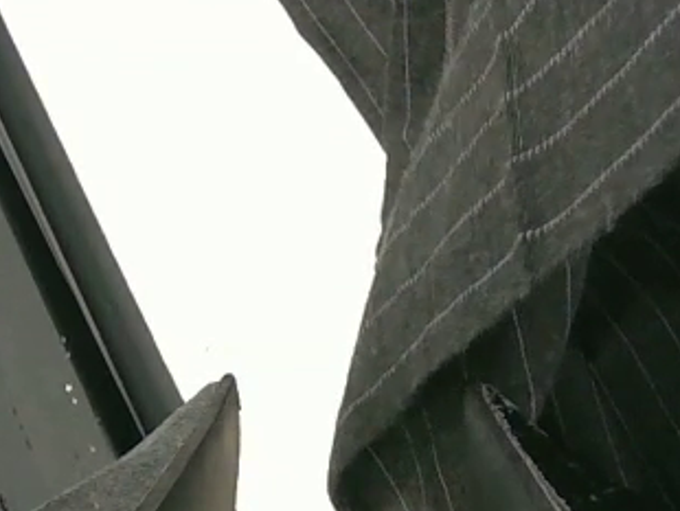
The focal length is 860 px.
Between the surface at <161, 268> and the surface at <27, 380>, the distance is 8 centimetres.
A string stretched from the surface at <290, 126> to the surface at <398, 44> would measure 5 centimetres.
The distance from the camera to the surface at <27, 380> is 35 centimetres.
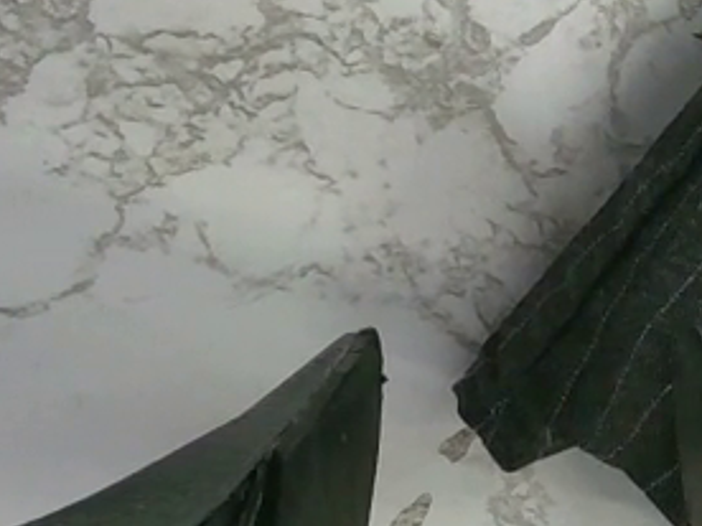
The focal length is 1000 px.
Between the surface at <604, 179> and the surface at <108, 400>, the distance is 10 centimetres.
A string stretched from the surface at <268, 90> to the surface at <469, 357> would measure 6 centimetres.
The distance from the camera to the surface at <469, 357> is 19 centimetres.
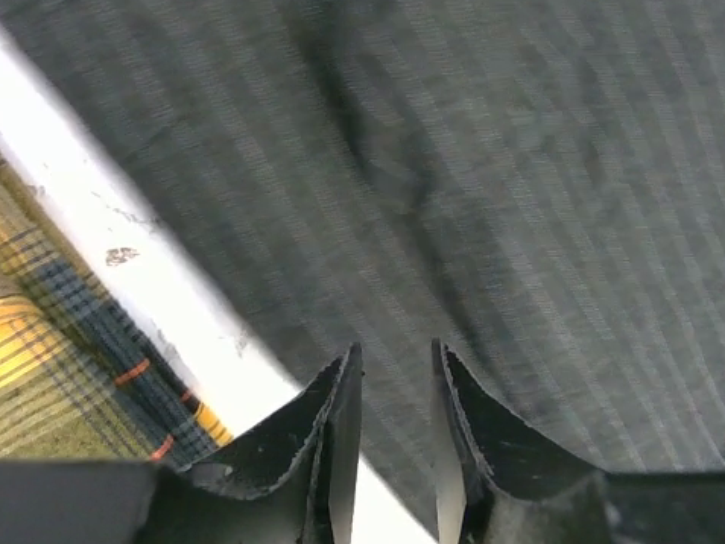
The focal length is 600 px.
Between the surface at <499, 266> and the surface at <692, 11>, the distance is 10 centimetres.
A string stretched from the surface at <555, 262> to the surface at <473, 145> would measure 5 centimetres.
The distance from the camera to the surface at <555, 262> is 21 centimetres.
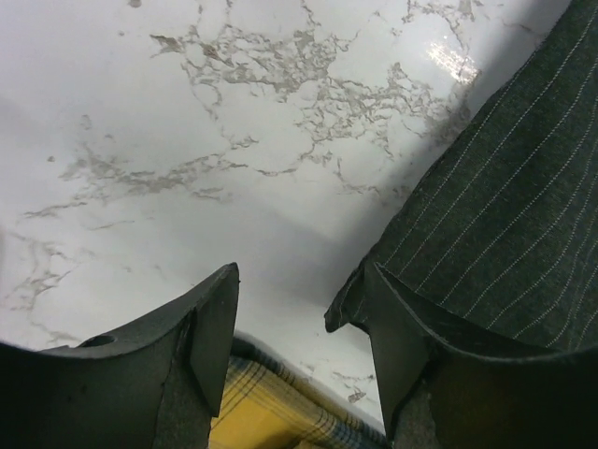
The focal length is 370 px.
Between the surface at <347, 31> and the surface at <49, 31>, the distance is 12 centimetres.
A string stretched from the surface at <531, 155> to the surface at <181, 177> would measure 15 centimetres.
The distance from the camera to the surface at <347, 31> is 15 centimetres.
